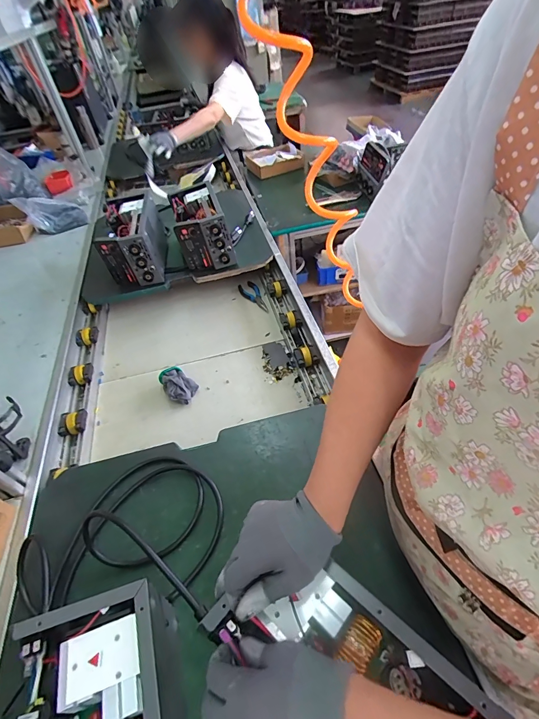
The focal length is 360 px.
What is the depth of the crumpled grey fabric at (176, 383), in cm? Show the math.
Edges: (161, 372), (191, 400)
Physical span ≈ 10.3 cm
Span in pixels = √((191 − 161)² + (400 − 372)²) = 41 px
Depth = focal length × physical span / span in pixels = 360 × 10.3 / 41 = 90.4 cm
